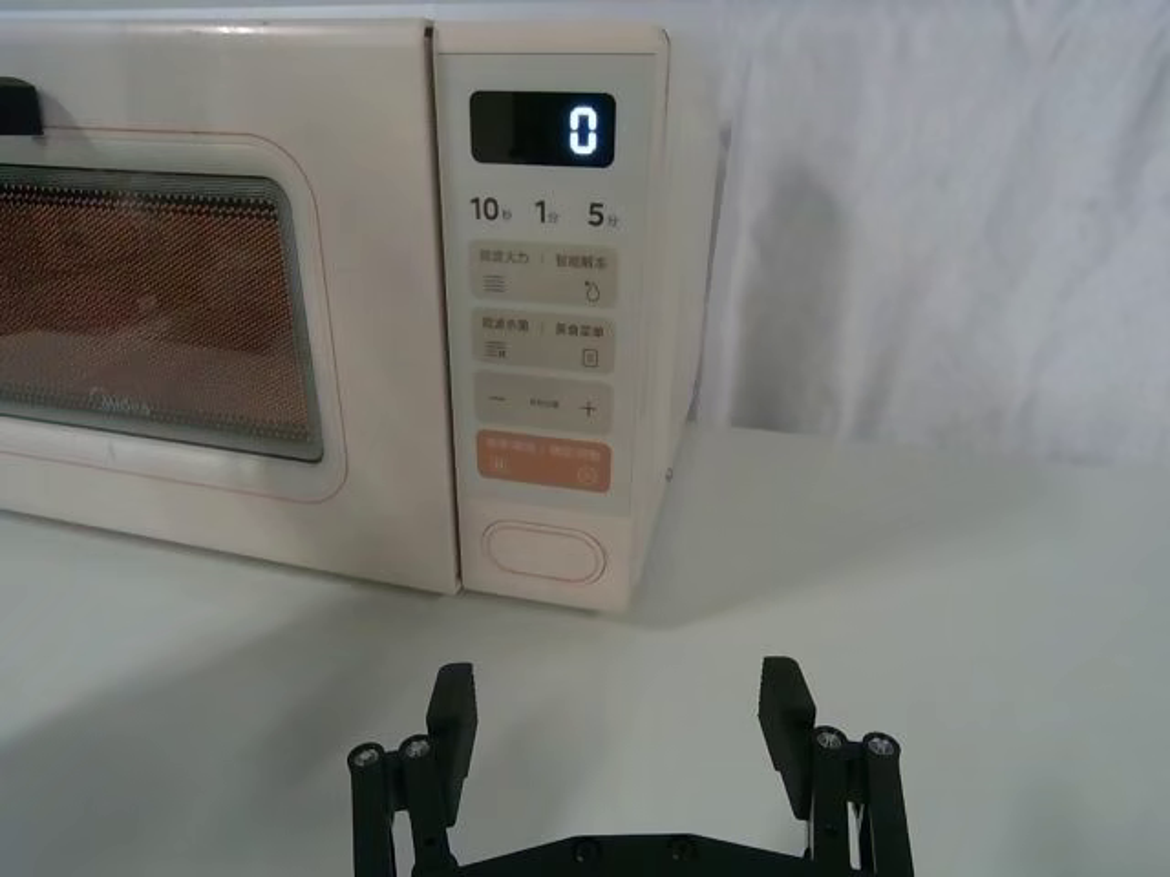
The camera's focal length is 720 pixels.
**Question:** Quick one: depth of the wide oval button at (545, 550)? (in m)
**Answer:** Around 0.324 meters.

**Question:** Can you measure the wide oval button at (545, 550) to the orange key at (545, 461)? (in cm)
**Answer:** Around 4.5 centimeters.

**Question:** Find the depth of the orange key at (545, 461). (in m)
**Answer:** Around 0.305 meters.

